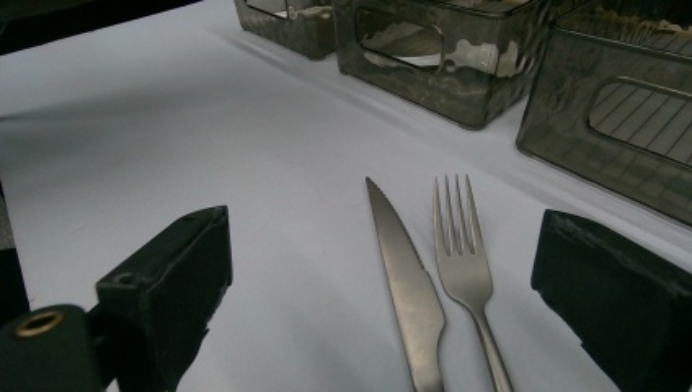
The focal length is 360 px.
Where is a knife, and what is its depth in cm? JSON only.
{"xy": [413, 294], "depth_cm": 16.2}
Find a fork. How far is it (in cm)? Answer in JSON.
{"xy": [462, 260], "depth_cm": 17.1}
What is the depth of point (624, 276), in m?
0.065
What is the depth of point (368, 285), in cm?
17.0
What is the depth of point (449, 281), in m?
0.165
